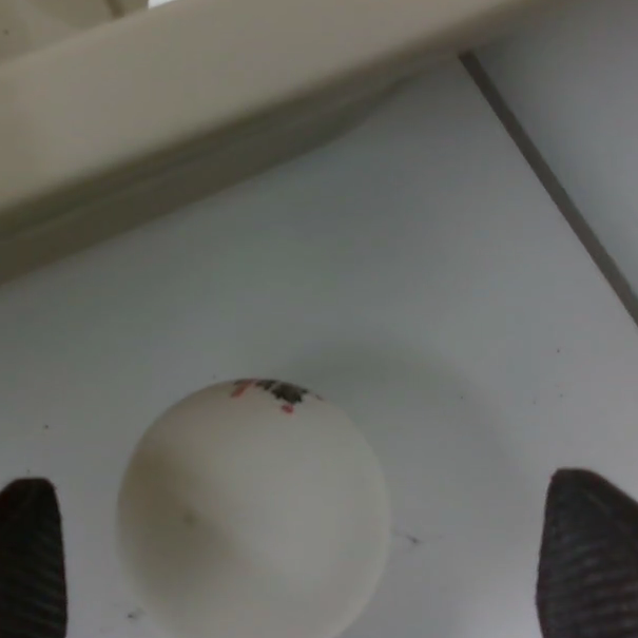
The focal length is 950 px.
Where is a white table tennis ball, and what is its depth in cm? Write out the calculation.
Location: (255, 495)
Opposite edges: (118, 520), (389, 520)
Span in pixels = 389 - 118 = 271 px
Physical span ≈ 3.6 cm
Depth = focal length × physical span / span in pixels = 950 × 3.6 / 271 = 12.6 cm
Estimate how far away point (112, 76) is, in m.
0.080
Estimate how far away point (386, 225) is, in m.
0.178
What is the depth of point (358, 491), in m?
0.124
